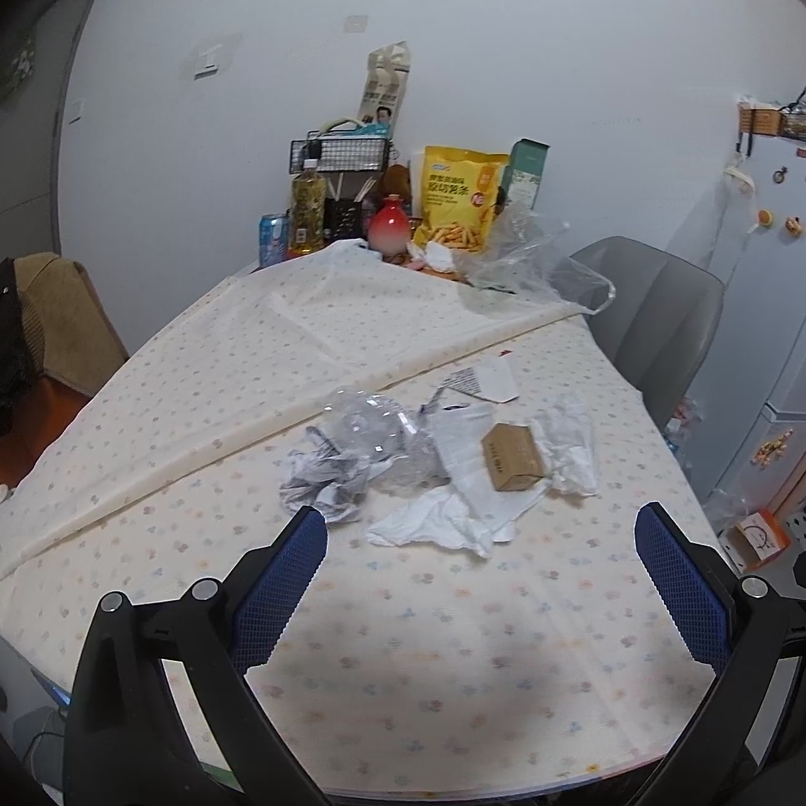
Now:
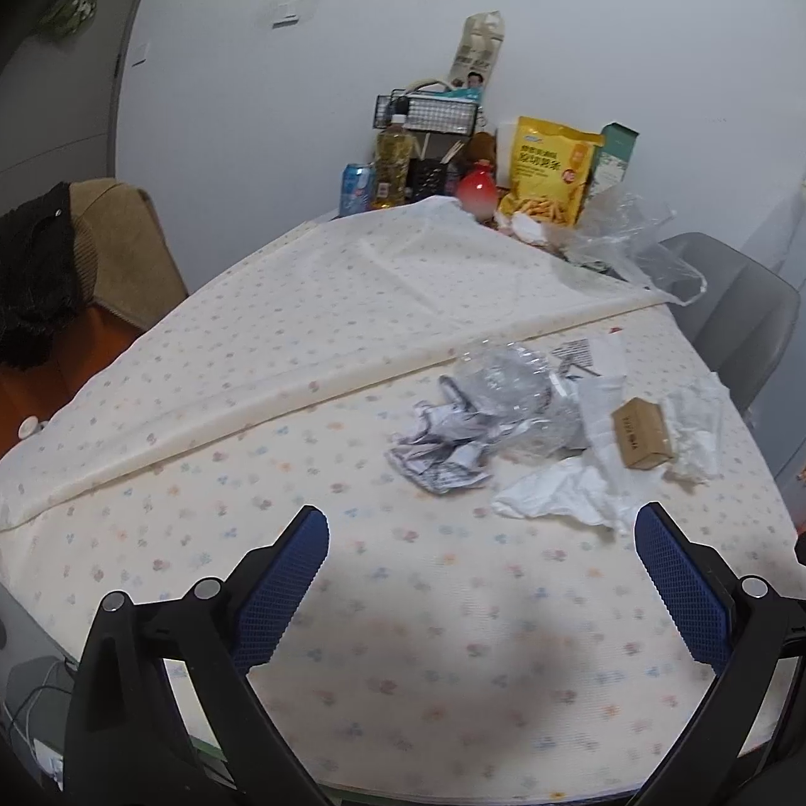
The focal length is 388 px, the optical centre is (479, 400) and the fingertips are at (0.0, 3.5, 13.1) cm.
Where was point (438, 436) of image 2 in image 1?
[304, 480]
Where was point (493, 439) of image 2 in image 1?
[348, 480]
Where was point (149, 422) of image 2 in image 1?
[93, 484]
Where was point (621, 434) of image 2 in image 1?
[489, 459]
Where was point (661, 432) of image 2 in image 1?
[527, 454]
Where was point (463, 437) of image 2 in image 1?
[324, 480]
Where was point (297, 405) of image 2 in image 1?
[207, 461]
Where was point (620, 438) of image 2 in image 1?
[489, 463]
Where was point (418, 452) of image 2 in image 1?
[294, 495]
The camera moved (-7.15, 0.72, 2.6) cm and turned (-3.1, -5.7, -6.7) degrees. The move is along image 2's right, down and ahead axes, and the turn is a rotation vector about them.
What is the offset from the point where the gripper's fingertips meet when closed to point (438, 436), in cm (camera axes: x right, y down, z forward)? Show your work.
Match in image 1: (304, 480)
Lens distortion: too large to triangulate
Depth by eye ≈ 21.8 cm
Right of the camera = (x − centre x) × depth / focal length = (438 − 479) × 21.8 / 388 = -2.3 cm
Down from the camera = (y − centre y) × depth / focal length = (436 − 400) × 21.8 / 388 = 2.0 cm
From the fingertips = (right, down, depth) − fingertips = (-2.3, 2.0, 21.8) − (0.0, 3.5, 13.1) = (-2.3, -1.5, 8.7) cm
Is that point where the fingertips would close? no
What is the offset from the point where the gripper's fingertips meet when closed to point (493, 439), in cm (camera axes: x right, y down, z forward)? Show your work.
Match in image 1: (348, 480)
Lens distortion: too large to triangulate
Depth by eye ≈ 21.5 cm
Right of the camera = (x − centre x) × depth / focal length = (493 − 479) × 21.5 / 388 = 0.8 cm
Down from the camera = (y − centre y) × depth / focal length = (439 − 400) × 21.5 / 388 = 2.2 cm
From the fingertips = (right, down, depth) − fingertips = (0.8, 2.2, 21.5) − (0.0, 3.5, 13.1) = (0.8, -1.3, 8.4) cm
Is that point where the fingertips would close? no
